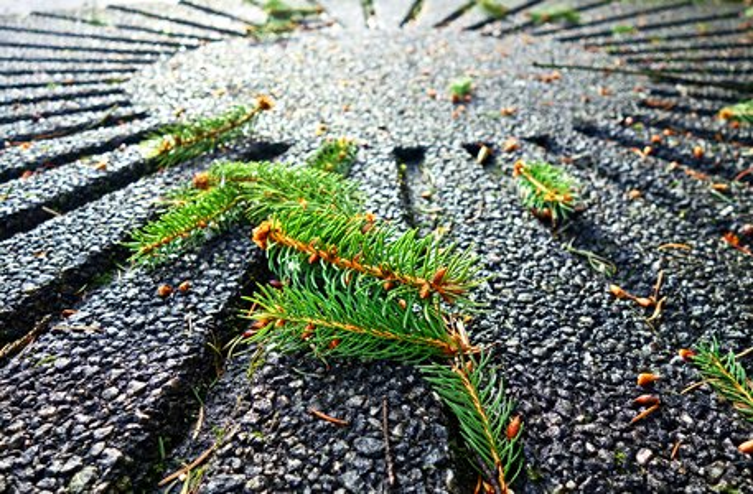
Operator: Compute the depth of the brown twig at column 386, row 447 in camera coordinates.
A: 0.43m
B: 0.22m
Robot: B
